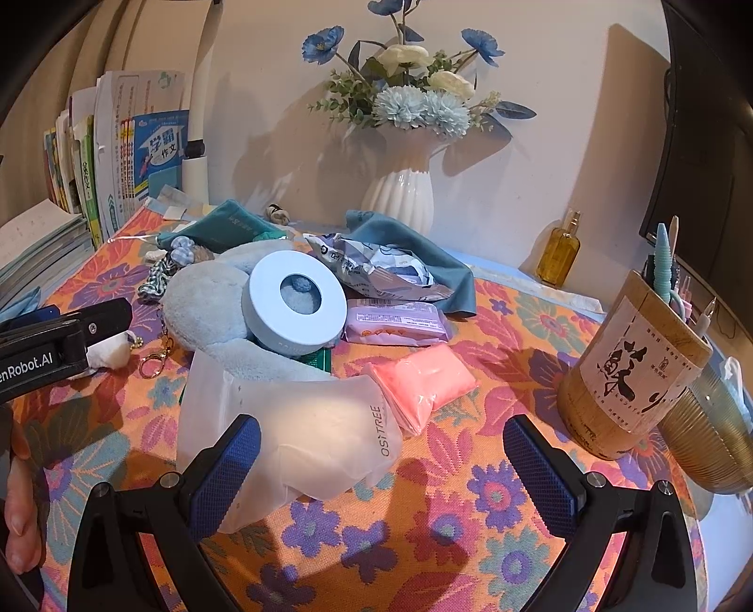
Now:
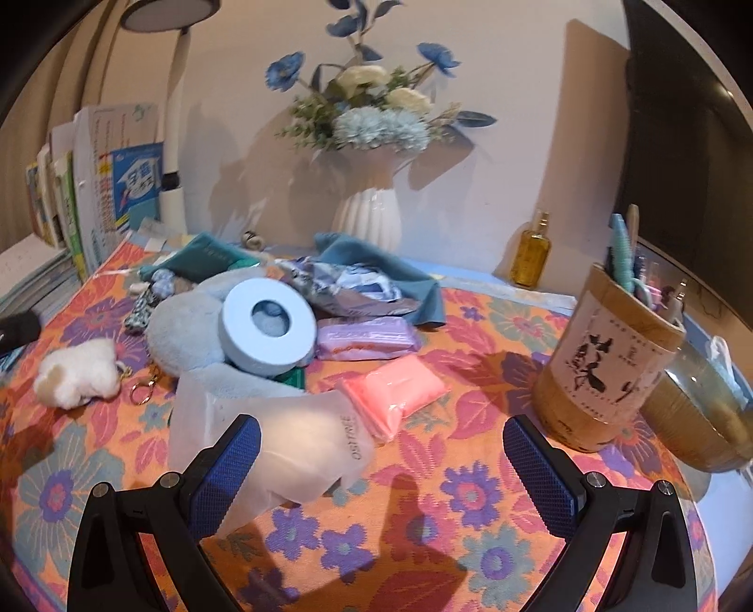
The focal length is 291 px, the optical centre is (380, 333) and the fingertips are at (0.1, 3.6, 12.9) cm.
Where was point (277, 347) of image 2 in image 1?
[305, 325]
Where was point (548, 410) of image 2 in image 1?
[574, 413]
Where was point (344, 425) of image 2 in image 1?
[374, 417]
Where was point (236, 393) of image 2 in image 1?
[258, 373]
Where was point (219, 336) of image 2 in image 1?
[243, 310]
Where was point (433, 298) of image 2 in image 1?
[465, 287]
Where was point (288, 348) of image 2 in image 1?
[316, 327]
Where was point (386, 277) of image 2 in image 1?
[419, 261]
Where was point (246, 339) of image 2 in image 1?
[272, 315]
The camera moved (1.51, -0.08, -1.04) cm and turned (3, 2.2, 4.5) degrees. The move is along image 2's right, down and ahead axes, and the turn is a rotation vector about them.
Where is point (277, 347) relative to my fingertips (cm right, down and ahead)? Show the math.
In image 1: (305, 325)
Lens distortion: too large to triangulate
Estimated depth: about 17.4 cm
Right of the camera: about -6.4 cm
Down from the camera: about 0.9 cm
Offset = (right, down, depth) - fingertips = (-6.4, 0.9, 17.4) - (0.1, 3.6, 12.9) = (-6.5, -2.7, 4.5) cm
Would closing now pinch that exact spot? no
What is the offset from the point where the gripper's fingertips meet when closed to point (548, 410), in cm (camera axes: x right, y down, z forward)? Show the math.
In image 1: (574, 413)
Lens distortion: too large to triangulate
Estimated depth: about 19.1 cm
Right of the camera: about 13.0 cm
Down from the camera: about 5.9 cm
Offset = (right, down, depth) - fingertips = (13.0, 5.9, 19.1) - (0.1, 3.6, 12.9) = (12.9, 2.3, 6.2) cm
Would closing now pinch that exact spot? no
